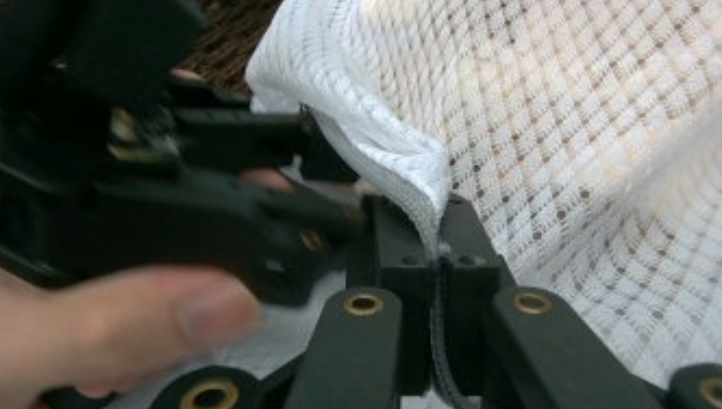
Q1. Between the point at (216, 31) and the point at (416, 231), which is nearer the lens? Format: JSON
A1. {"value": "point at (416, 231)"}

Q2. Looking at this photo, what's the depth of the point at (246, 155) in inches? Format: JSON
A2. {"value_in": 6.8}

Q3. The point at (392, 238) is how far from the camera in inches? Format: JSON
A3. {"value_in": 4.2}

